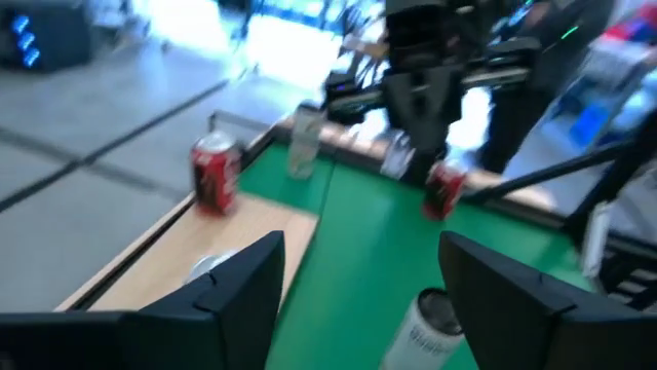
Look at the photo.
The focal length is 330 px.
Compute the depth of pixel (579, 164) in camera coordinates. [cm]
Around 67.5 centimetres.
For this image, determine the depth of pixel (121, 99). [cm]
Around 270.3 centimetres.
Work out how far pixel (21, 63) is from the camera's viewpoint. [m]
Around 2.725 metres.
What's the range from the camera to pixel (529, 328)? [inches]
Around 2.6 inches.
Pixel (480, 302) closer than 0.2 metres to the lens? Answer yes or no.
Yes.
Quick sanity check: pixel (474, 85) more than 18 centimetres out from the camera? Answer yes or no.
Yes.
